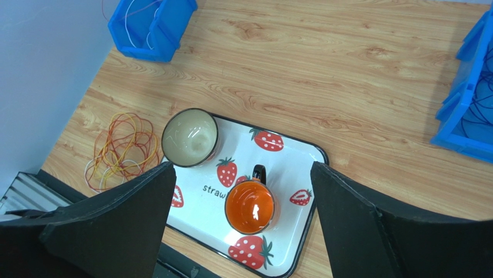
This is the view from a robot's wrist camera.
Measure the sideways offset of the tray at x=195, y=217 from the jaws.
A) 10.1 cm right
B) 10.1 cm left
B) 10.1 cm left
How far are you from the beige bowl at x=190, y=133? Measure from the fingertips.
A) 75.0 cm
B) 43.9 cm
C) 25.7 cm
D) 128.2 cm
B) 43.9 cm
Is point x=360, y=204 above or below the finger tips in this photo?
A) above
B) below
B) below
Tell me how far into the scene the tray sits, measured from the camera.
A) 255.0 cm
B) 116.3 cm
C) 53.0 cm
C) 53.0 cm
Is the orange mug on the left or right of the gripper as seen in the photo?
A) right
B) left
A) right
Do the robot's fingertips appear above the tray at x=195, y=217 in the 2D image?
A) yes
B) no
A) yes
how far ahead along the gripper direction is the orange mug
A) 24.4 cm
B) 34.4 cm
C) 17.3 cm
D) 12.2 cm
D) 12.2 cm
